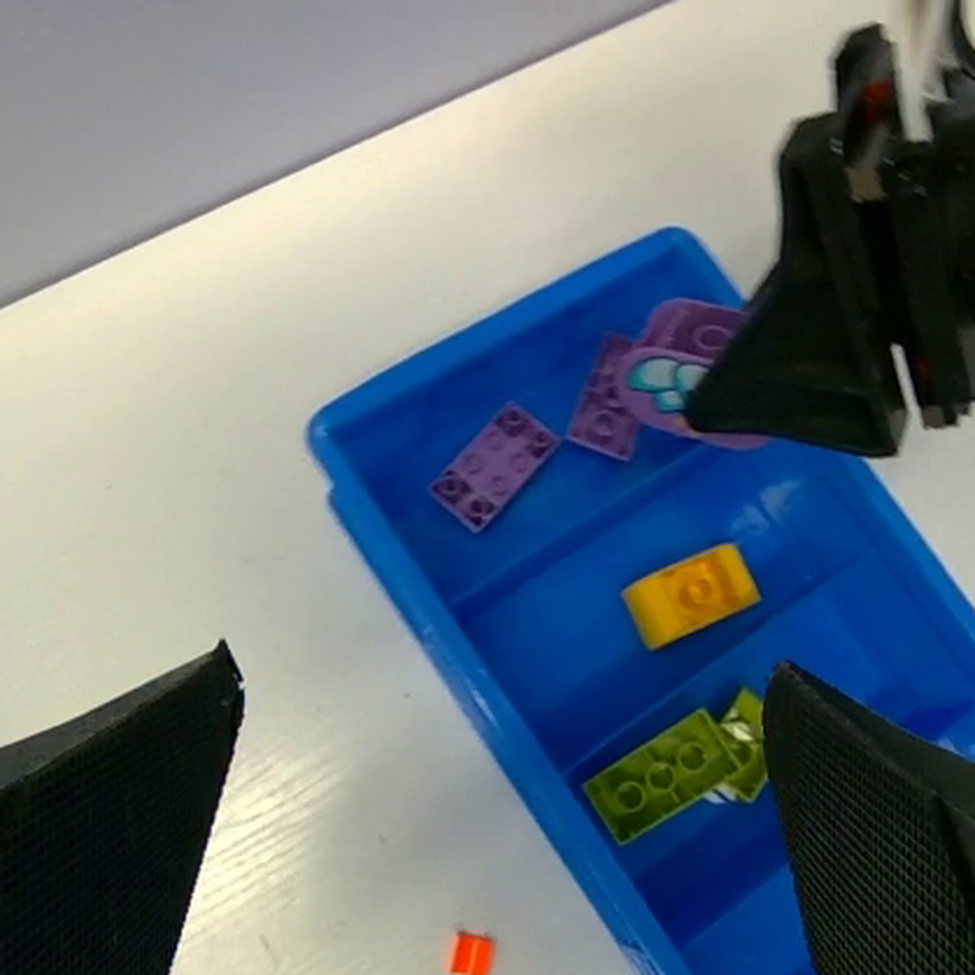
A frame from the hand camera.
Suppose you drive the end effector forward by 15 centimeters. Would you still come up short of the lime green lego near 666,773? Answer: no
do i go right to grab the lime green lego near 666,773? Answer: yes
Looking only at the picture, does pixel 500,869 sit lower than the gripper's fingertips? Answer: yes
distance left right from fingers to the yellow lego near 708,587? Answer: 9 centimeters right
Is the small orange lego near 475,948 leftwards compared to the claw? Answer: yes
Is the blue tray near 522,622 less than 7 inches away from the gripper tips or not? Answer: no
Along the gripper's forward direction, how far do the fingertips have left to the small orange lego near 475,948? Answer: 4 centimeters
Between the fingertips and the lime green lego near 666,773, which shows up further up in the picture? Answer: the fingertips
